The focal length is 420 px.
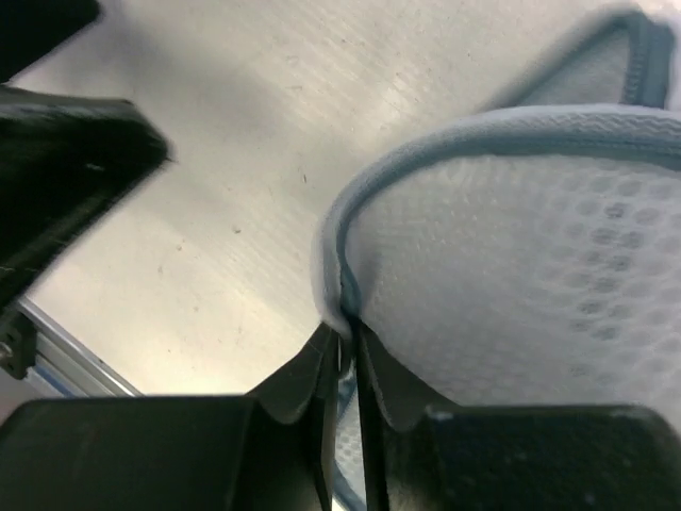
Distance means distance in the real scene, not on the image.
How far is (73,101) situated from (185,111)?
0.275 ft

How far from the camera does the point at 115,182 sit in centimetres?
7.5

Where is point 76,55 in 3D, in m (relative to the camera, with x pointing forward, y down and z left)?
(0.155, -0.077, 0.103)

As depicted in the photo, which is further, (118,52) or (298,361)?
(118,52)

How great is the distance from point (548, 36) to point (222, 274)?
14.3 cm

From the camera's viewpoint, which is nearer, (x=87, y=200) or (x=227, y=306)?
(x=87, y=200)

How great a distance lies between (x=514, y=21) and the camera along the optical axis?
3.77 inches

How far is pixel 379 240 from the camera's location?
13.6cm

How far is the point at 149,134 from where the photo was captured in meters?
0.07

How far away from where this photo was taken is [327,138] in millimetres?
129

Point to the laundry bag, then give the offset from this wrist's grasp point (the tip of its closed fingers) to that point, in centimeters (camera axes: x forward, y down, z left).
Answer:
(511, 265), offset (-2.7, -1.7, -4.9)

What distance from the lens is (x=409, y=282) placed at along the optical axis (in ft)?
0.45

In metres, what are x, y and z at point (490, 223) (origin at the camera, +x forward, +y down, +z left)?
(0.119, -0.011, -0.040)

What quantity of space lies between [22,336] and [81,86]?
0.637 feet

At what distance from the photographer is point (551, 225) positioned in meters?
0.11

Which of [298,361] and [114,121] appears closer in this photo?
[114,121]

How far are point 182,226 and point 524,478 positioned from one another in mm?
170

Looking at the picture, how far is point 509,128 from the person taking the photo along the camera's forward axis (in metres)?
0.10
